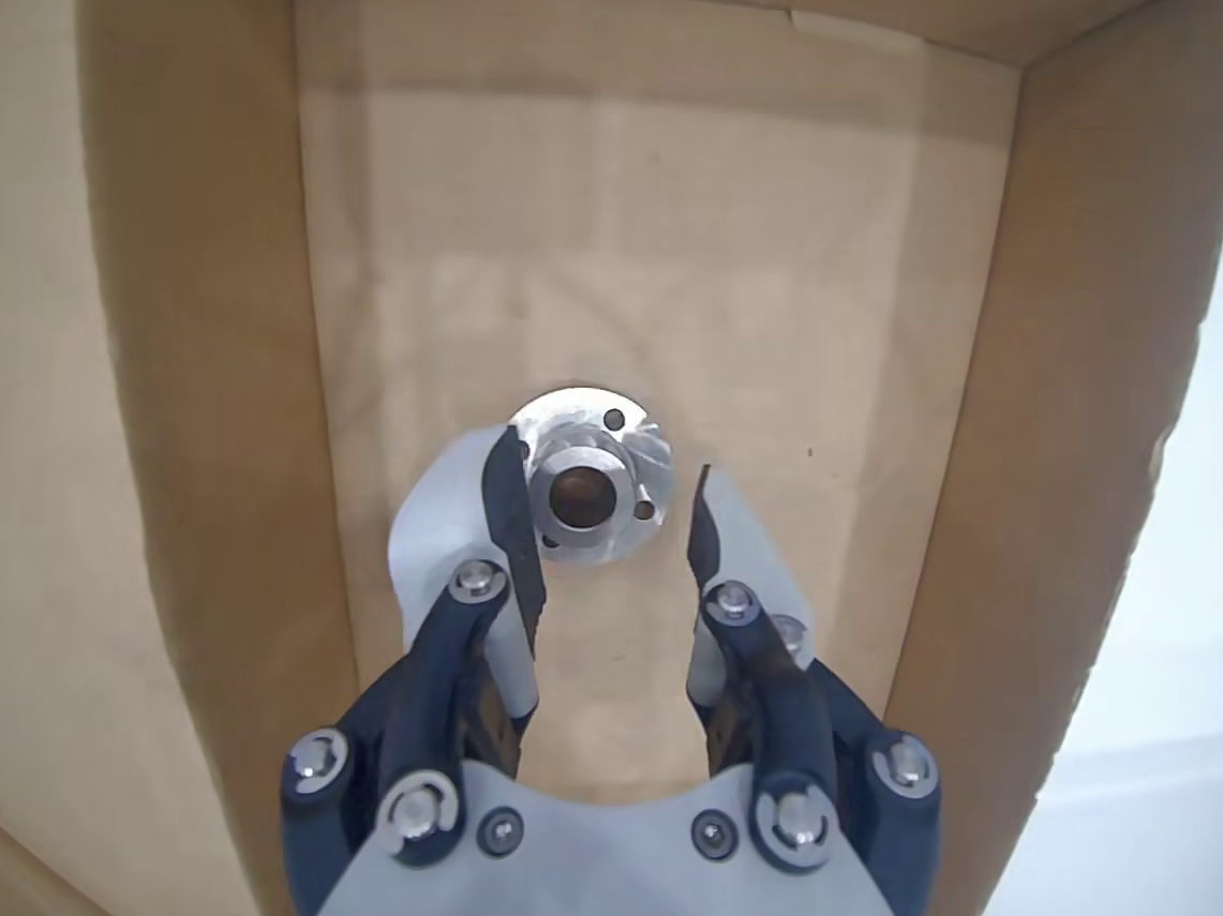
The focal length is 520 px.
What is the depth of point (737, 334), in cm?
16.1
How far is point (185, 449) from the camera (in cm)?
10.2
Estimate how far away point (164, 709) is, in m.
0.11
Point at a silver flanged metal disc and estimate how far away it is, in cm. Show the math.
Location: (646, 444)
Edges: (578, 386), (619, 559)
Span in pixels = √((619 − 578)² + (559 − 386)²) = 178 px
Physical span ≈ 5.5 cm
Depth = focal length × physical span ÷ span in pixels = 520 × 5.5 ÷ 178 = 16.1 cm
